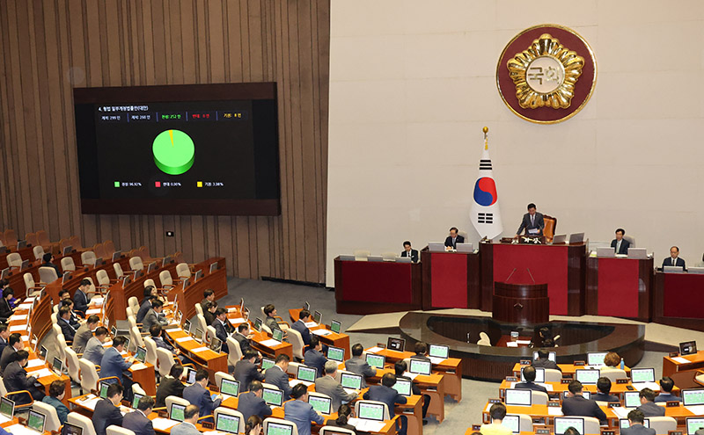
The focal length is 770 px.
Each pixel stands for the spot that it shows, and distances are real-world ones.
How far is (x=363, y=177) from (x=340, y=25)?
3.10 metres

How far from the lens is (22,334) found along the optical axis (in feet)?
35.1

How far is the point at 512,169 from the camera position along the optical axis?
14906 millimetres

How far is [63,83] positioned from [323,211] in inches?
286

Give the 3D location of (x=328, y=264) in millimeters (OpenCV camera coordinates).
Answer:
(-496, 1010, 16391)

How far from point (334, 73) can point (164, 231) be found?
6.10 m

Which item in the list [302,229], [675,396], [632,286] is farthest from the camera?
[302,229]

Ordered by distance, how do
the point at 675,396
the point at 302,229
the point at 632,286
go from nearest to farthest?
1. the point at 675,396
2. the point at 632,286
3. the point at 302,229

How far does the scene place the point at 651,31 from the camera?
547 inches

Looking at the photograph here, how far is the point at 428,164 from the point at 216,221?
563 centimetres

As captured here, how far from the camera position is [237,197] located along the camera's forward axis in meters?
17.4

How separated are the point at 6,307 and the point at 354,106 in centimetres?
743

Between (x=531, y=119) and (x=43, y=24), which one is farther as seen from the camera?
(x=43, y=24)

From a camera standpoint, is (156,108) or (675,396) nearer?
(675,396)

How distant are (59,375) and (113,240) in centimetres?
1035

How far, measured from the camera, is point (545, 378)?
891 cm

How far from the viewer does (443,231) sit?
50.4ft

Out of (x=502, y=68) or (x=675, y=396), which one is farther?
(x=502, y=68)

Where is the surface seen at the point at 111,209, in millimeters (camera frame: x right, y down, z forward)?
(-5685, -187, 18219)

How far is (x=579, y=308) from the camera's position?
13.2 meters

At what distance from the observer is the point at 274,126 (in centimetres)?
1700

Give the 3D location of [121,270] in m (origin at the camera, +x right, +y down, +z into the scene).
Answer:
(-4.57, 1.04, 15.25)

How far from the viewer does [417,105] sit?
15.3 m
